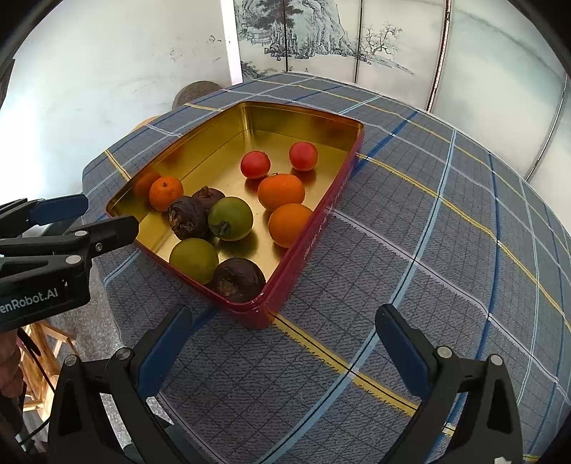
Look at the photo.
Straight-line distance, the spot at (342, 107) to the spot at (359, 424)?
a) 46.0 centimeters b) 76.9 centimeters
Answer: a
Distance of the spot at (130, 159) relative to the spot at (468, 289)?
a) 49.7 centimeters b) 490.4 centimeters c) 106.6 centimeters d) 228.7 centimeters
Answer: a
Which is closest to the camera between the spot at (359, 424) and the spot at (255, 198)?
a) the spot at (359, 424) b) the spot at (255, 198)
Answer: a
Based on this photo, what's the distance between the spot at (255, 198) and the spot at (286, 101)?
a) 28.7 centimeters b) 58.2 centimeters
Answer: a
Tell me the distance from the camera to the spot at (342, 107).
a) 35.5 centimeters b) 76.2 centimeters
Answer: a
